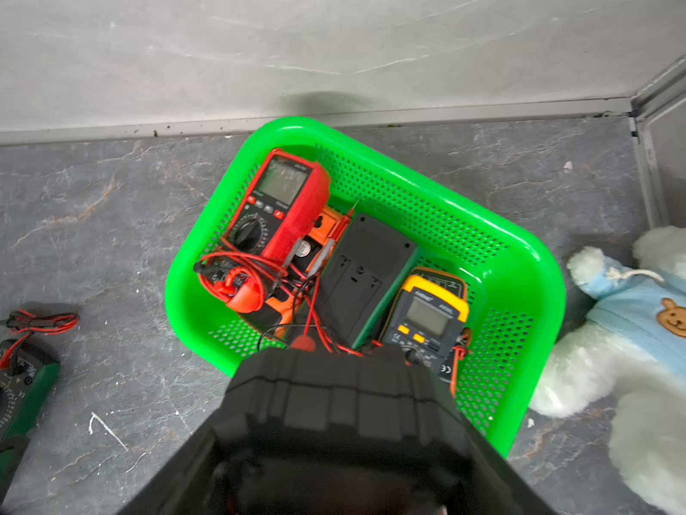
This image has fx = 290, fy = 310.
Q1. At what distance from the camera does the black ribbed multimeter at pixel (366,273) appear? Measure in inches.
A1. 12.4 inches.

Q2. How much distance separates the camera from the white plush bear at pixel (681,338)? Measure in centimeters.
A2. 28.7 centimeters.

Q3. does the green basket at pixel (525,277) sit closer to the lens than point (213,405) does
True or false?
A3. True.

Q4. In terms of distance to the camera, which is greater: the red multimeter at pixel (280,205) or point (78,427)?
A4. Point (78,427).

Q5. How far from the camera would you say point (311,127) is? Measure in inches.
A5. 12.8 inches.

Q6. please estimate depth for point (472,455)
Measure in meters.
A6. 0.071 meters.

